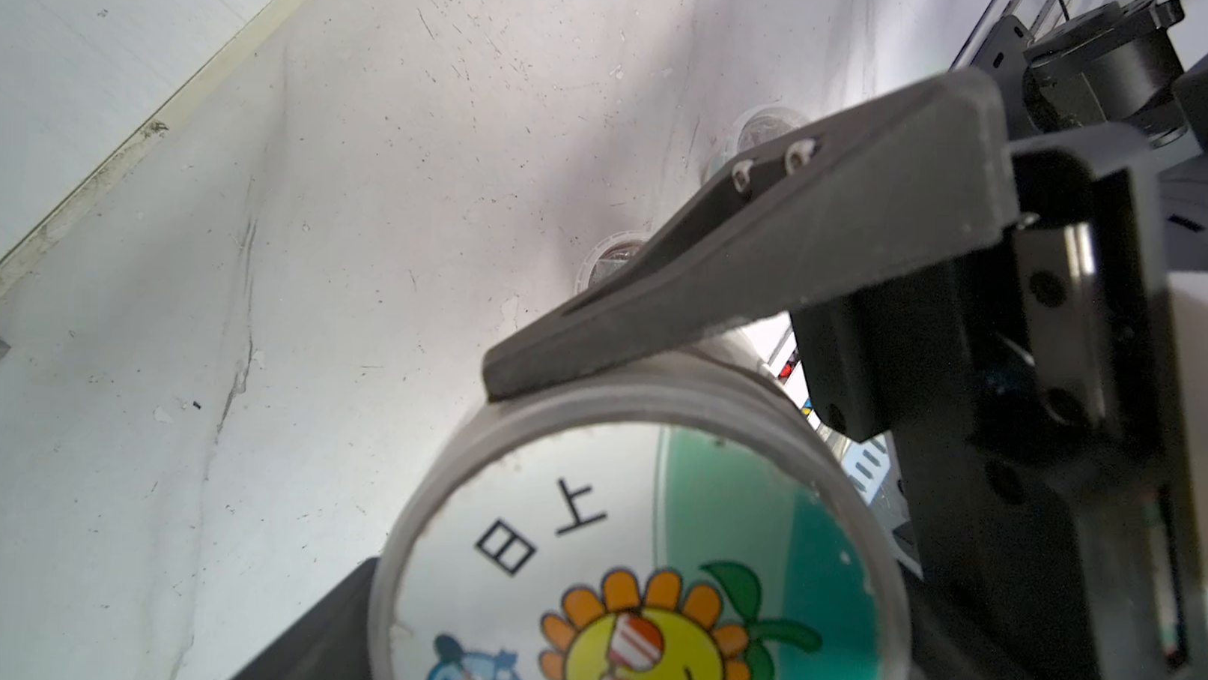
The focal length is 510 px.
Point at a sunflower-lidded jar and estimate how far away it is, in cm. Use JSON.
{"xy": [642, 586], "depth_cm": 7.5}
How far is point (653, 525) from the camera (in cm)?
7.4
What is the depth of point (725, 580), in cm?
7.5
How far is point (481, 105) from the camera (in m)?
0.336
